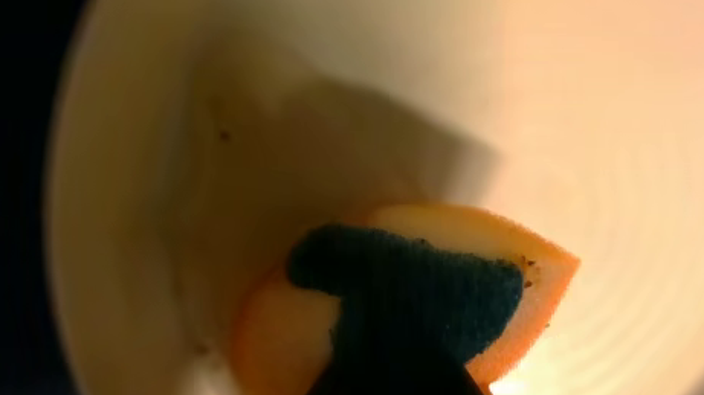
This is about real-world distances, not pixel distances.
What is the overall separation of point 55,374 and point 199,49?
6.8cm

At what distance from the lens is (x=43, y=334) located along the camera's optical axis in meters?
0.10

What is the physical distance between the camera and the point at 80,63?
0.09 meters

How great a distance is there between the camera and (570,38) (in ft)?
0.33

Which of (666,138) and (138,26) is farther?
(666,138)

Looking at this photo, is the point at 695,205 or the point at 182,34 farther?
the point at 695,205

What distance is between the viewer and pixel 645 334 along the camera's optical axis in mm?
124

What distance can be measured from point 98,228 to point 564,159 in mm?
94

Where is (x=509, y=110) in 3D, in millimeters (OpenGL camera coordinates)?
(33, 18, -101)

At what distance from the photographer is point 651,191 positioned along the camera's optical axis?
115 millimetres

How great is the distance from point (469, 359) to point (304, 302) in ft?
0.10

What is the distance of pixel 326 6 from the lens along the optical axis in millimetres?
89

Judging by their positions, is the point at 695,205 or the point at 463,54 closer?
the point at 463,54

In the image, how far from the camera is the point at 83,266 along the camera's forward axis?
0.299 ft

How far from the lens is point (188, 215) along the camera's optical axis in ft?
0.31

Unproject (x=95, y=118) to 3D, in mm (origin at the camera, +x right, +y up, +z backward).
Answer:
(-44, 14, -89)

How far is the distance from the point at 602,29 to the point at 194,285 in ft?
0.32
